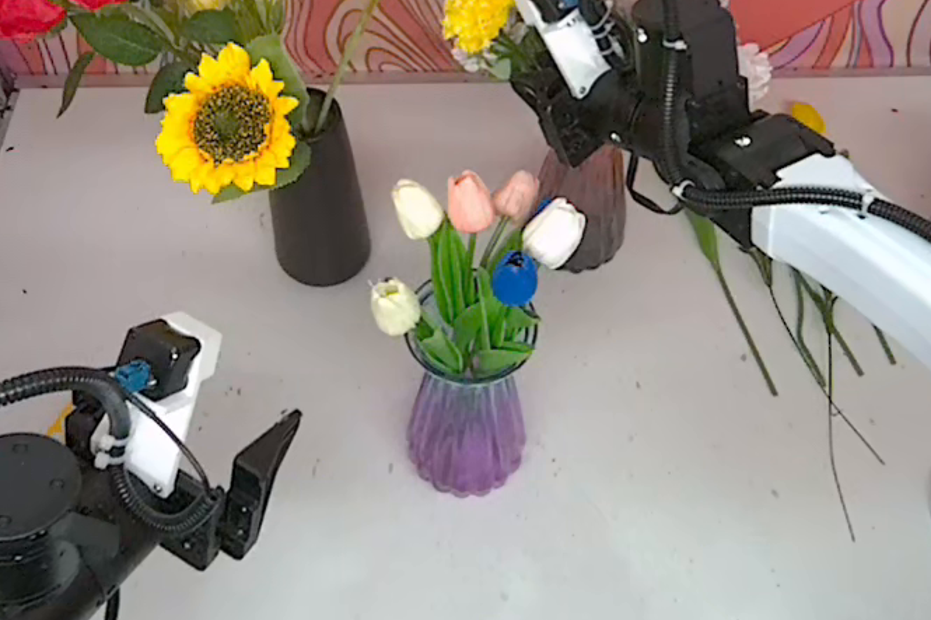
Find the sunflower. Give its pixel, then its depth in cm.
(224, 132), 66.7 cm
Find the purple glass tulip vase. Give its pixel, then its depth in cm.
(464, 441), 96.5 cm
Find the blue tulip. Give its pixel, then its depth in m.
(518, 275), 0.678 m
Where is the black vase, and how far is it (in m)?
(314, 241), 1.032 m
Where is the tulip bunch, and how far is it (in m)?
(486, 247), 0.779 m
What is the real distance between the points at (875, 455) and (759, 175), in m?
0.437
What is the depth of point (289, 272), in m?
1.037
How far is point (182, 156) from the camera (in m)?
0.660
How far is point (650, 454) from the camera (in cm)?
92.6
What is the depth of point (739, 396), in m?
0.974
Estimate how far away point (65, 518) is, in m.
0.447
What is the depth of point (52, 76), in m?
1.263
